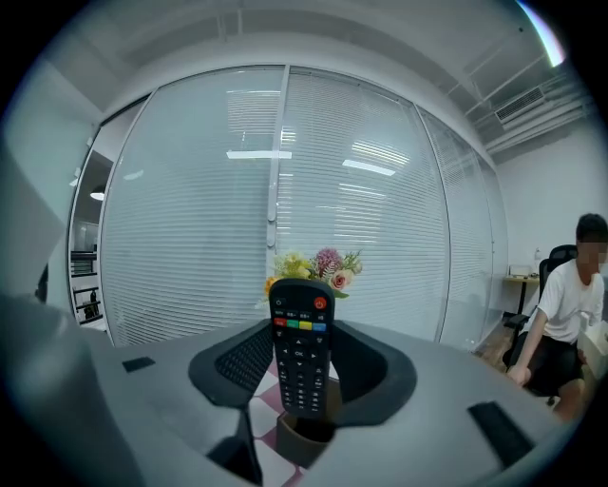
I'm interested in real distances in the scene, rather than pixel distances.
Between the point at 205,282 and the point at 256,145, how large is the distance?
2.075 feet

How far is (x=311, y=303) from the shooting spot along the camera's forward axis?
93 mm

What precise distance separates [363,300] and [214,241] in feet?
2.22

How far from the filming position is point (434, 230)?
0.67 metres

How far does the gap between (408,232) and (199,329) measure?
3.569 ft

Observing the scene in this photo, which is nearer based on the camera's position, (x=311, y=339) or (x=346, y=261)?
(x=311, y=339)

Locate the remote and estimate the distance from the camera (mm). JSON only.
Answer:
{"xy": [301, 362], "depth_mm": 92}

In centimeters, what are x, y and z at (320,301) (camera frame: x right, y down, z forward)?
(1.1, 3.5, 9.2)

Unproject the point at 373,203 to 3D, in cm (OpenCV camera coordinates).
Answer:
(32.5, -21.5, 61.6)

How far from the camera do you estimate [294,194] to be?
0.56m

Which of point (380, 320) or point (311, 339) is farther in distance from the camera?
point (380, 320)

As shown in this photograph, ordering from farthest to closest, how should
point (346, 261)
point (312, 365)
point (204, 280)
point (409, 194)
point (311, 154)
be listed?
point (409, 194), point (311, 154), point (204, 280), point (346, 261), point (312, 365)

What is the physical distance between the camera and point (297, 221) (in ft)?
1.85

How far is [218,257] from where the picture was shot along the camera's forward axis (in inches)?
20.55

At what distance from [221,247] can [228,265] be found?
7.7 cm

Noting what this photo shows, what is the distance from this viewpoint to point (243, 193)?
1.772 ft

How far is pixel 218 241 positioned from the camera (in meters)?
0.52

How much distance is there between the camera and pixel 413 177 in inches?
26.15
